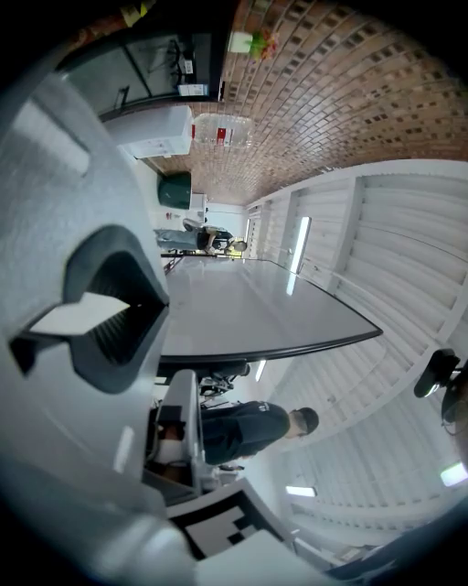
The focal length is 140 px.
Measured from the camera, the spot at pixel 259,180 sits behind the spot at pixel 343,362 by 1.4ft.
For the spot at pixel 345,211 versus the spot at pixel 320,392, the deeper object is the spot at pixel 320,392.
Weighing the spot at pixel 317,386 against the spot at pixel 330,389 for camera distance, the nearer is the spot at pixel 330,389.
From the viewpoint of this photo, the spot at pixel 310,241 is 6.7ft away.
